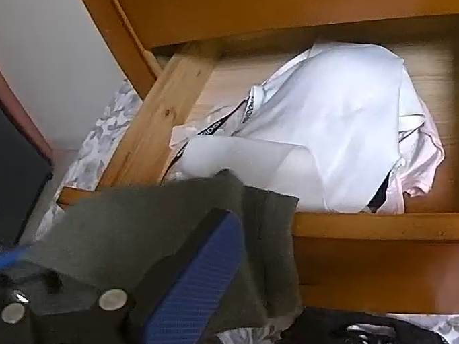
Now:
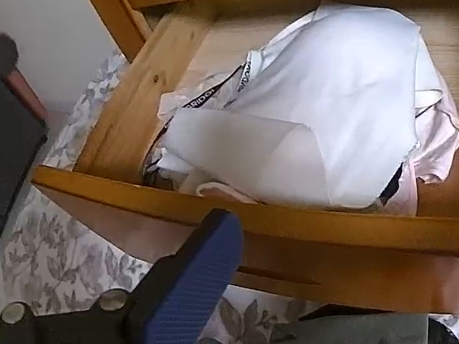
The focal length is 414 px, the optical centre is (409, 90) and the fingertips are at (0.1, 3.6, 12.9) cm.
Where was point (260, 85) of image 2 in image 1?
[262, 115]
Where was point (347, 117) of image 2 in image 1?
[340, 139]
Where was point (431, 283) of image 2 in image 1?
[415, 273]
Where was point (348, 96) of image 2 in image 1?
[340, 121]
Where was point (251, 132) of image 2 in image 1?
[257, 154]
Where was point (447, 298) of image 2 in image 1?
[430, 287]
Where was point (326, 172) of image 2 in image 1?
[322, 184]
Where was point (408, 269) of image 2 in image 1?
[394, 260]
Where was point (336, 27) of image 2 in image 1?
[329, 62]
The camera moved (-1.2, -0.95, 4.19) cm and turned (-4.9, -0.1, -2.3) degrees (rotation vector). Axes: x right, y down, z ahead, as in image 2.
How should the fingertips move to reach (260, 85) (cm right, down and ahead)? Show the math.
In image 1: (262, 115)
Lens distortion: too large to triangulate
Depth ≈ 29.9 cm
Right of the camera ≈ -11.3 cm
Down from the camera ≈ -0.4 cm
Offset = (right, down, depth) - fingertips = (-11.3, -0.4, 29.9) - (0.1, 3.6, 12.9) = (-11.4, -4.0, 17.0) cm
Between the fingers? no
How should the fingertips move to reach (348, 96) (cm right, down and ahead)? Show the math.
In image 1: (340, 121)
Lens distortion: small
With the camera's turn undone = (340, 121) rotated by (4.9, 0.1, 2.3) degrees = (340, 83)
Disparity in y = 83 - 96 = -13 px
Pixels from centre = 83 - 90 = -7 px
Depth = (focal length · move down - pixels from centre · move ahead) / disparity = (414 · (-0.95) - (-7) · 4.19) / (-13) = (-393.3 - (-29.33)) / (-13) = -363.97 / (-13) = 28.0 cm
Right of the camera = (x - centre x) · depth / focal length = (348 - 409) · 28.0 / 414 = -4.1 cm
Down from the camera = (y - centre y) · depth / focal length = (96 - 90) · 28.0 / 414 = 0.4 cm
Offset = (right, down, depth) - fingertips = (-4.1, 0.4, 28.0) - (0.1, 3.6, 12.9) = (-4.2, -3.2, 15.1) cm
Between the fingers? no
